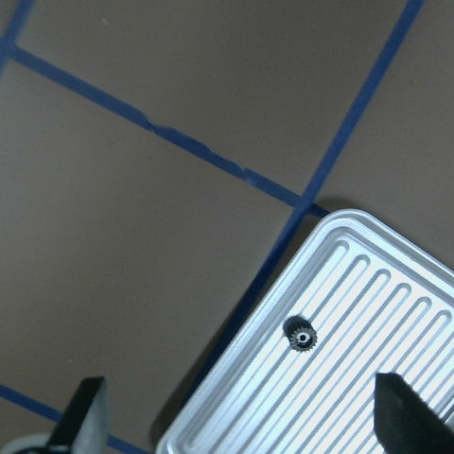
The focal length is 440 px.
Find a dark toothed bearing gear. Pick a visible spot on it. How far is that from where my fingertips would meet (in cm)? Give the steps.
Where the fingertips would meet: pixel (237, 385), depth ~ 16.0 cm
Dark toothed bearing gear: pixel (301, 335), depth ~ 34.4 cm
Forward = object depth - fingertip depth = 34.4 - 16.0 = 18.4 cm
Right of the fingertips ~ 6.3 cm
Down from the fingertips ~ 2.7 cm
Total distance = sqrt(forward**2 + right**2 + down**2) = sqrt(18.4**2 + 6.3**2 + 2.7**2) = 19.6 cm
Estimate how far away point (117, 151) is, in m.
0.32
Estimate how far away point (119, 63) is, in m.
0.31
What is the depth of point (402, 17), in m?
0.31
